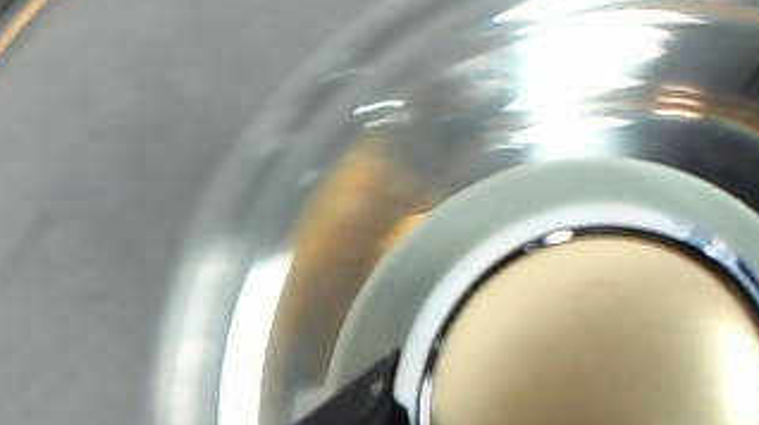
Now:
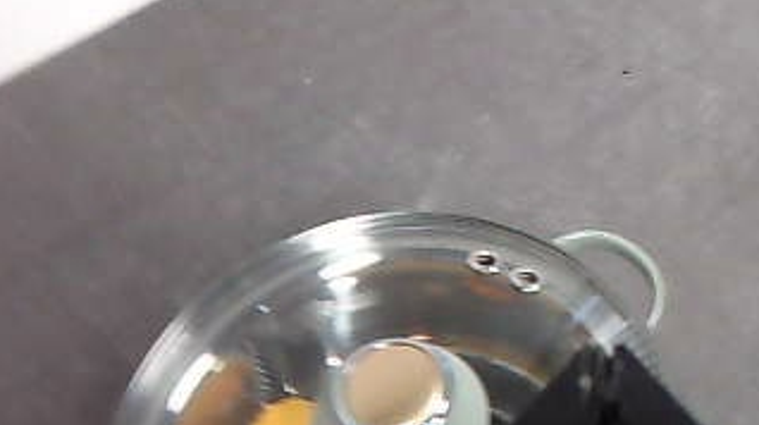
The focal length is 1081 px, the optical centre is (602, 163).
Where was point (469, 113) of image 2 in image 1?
out of view
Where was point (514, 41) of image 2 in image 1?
out of view
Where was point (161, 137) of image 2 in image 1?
out of view
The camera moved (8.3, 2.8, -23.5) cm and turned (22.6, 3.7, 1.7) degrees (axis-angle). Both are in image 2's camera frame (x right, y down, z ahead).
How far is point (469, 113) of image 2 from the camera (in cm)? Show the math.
Match in image 1: out of view, so can't triangulate
Estimated depth ≈ 76.8 cm
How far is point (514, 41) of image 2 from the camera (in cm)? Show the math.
Match in image 1: out of view, so can't triangulate
Estimated depth ≈ 81.7 cm
